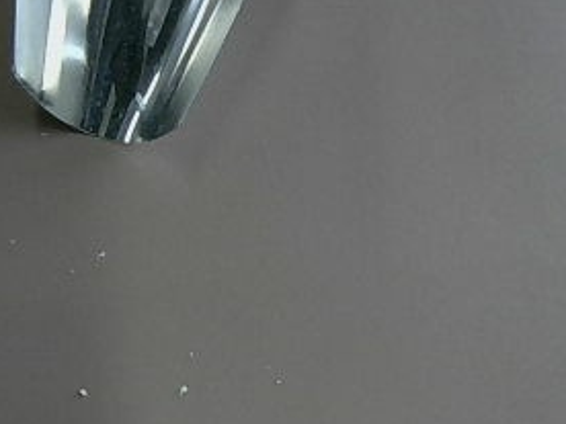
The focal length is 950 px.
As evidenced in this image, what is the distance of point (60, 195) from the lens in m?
0.386

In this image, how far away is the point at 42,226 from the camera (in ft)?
1.264

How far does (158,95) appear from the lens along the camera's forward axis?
369 millimetres

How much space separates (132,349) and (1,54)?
131 millimetres

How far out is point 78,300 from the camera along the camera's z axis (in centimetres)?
38.5

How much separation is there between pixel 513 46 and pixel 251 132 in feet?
0.375

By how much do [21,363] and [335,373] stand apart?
4.92 inches

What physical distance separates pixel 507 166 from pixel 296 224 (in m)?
0.090

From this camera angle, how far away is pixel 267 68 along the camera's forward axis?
38.7 centimetres

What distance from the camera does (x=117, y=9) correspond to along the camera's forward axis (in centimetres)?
36.6

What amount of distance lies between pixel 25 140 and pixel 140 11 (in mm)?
72

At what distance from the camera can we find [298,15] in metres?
0.388

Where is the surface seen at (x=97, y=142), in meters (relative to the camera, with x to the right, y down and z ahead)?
(-0.075, -0.028, 0.386)

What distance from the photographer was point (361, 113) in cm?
38.7

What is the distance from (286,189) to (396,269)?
5.6 cm

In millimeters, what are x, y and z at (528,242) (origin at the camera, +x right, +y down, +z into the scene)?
(100, 13, 386)

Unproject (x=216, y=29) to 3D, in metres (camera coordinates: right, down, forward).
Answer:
(-0.026, -0.070, 0.364)

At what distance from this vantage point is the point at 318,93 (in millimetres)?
387
